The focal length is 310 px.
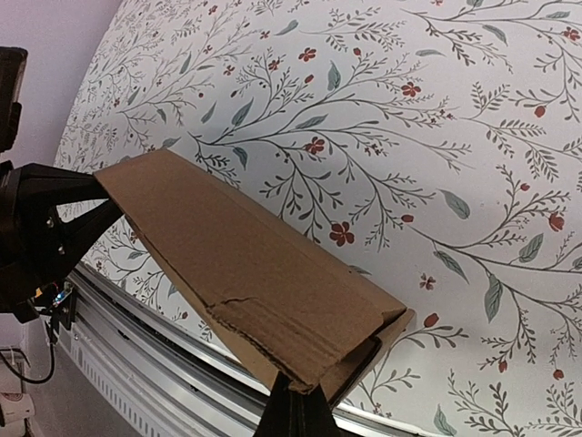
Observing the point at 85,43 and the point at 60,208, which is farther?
the point at 85,43

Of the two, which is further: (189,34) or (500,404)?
(189,34)

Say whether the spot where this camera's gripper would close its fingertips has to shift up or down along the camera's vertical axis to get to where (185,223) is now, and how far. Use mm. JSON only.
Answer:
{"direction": "up", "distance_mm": 50}

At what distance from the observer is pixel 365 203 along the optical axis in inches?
8.52

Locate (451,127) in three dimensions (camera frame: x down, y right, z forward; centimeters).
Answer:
(-6.3, 11.3, 19.5)

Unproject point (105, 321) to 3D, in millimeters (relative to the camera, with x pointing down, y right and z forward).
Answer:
(137, -243, 339)

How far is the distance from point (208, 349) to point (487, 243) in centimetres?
24.5

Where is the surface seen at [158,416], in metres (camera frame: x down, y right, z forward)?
(0.220, -0.147, 0.271)

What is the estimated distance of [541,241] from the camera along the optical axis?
15.6 centimetres

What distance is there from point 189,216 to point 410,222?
0.462ft

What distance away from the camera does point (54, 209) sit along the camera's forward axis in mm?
150

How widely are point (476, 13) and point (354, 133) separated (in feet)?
0.526

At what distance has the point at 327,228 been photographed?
22.7 cm

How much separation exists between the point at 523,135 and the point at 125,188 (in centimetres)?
26.0

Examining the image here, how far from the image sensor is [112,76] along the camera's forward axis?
0.450 metres

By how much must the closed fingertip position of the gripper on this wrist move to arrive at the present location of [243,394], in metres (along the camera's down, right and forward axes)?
(0.102, -0.044, 0.145)

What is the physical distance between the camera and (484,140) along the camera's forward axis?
183 millimetres

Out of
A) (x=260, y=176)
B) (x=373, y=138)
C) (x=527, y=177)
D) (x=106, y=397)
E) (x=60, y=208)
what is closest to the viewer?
(x=527, y=177)

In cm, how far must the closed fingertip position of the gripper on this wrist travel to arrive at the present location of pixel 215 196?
10.4

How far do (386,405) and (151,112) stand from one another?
0.405 m

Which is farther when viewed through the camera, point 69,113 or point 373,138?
point 69,113

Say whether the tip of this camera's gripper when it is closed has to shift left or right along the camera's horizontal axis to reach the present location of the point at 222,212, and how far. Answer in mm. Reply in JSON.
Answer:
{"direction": "left", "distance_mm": 36}

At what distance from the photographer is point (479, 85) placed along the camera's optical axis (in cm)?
18.8

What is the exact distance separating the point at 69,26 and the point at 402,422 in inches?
34.93

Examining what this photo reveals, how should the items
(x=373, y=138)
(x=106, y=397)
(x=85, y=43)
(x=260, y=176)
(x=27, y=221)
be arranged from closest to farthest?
1. (x=27, y=221)
2. (x=373, y=138)
3. (x=260, y=176)
4. (x=106, y=397)
5. (x=85, y=43)

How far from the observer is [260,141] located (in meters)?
0.268

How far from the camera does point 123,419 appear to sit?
298mm
